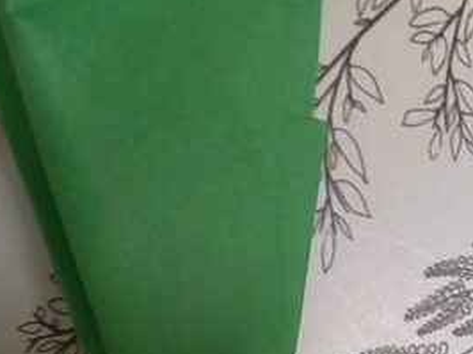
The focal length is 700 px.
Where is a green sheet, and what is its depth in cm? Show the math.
Position in the image: (136, 6)
Edges: (14, 143), (318, 33)
Size in pixels = √((318 - 14)² + (143 - 33)²) = 323 px
Real size ≈ 4.3 cm
Distance = focal length · real size / size in pixels = 700 · 4.3 / 323 = 9.3 cm
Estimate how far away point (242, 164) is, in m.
0.09
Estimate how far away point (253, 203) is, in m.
0.09
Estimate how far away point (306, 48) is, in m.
0.10
